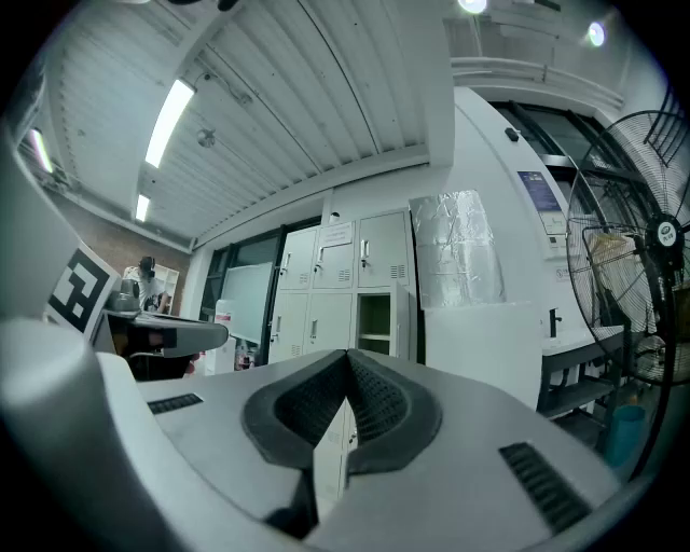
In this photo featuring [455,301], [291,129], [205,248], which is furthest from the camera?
[205,248]

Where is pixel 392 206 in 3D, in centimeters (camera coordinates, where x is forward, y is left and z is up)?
(140.3, -42.4, 60.7)

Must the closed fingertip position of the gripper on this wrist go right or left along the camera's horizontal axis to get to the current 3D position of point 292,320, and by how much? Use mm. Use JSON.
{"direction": "left", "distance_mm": 332}

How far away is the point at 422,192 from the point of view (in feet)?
4.301

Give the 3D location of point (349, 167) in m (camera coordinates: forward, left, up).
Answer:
(1.687, -0.037, 1.210)

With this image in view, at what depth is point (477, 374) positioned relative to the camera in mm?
461

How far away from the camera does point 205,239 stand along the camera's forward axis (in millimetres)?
3421

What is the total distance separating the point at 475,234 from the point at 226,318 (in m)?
2.637

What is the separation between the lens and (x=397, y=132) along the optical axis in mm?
1271

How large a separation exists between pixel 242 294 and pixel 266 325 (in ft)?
3.561

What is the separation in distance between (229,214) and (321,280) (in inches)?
121.57

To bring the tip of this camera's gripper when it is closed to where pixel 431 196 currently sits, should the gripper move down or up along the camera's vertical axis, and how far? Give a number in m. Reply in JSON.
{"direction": "up", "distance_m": 0.520}

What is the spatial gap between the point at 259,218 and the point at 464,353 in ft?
9.931

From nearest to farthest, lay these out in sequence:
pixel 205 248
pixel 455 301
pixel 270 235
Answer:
1. pixel 455 301
2. pixel 270 235
3. pixel 205 248

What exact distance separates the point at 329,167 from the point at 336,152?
0.244 metres

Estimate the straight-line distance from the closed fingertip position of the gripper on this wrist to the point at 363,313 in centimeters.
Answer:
80.9

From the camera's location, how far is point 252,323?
235.3 cm

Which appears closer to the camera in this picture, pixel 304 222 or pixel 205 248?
pixel 304 222

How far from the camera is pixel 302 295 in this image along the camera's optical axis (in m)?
0.999

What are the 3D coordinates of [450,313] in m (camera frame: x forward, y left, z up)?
(0.572, -0.409, -0.160)

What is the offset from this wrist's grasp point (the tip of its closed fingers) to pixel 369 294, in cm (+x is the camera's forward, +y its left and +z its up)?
(72.4, -12.4, -6.1)

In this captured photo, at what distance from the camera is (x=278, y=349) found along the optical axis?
96.1 centimetres

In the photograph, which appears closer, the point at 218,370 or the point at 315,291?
the point at 315,291

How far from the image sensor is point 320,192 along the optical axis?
1.934 m

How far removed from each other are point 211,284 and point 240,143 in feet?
11.286

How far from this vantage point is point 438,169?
4.263 feet
